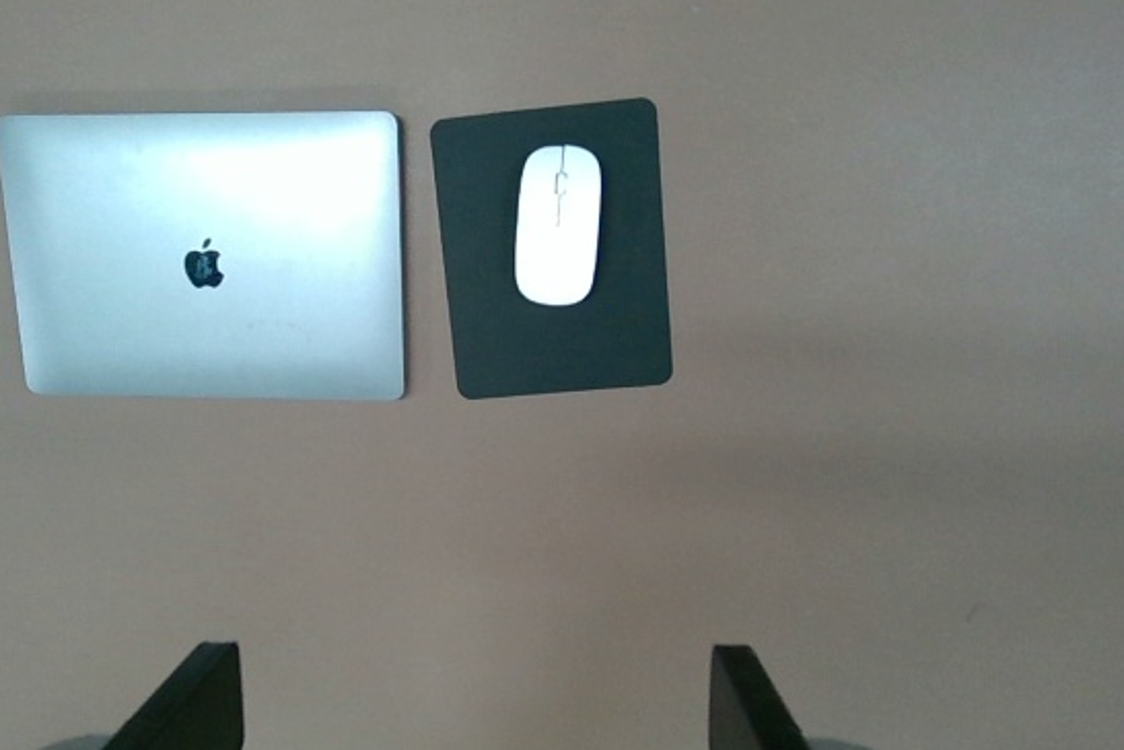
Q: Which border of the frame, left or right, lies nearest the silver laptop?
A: left
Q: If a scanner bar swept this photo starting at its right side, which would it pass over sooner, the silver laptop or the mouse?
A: the mouse
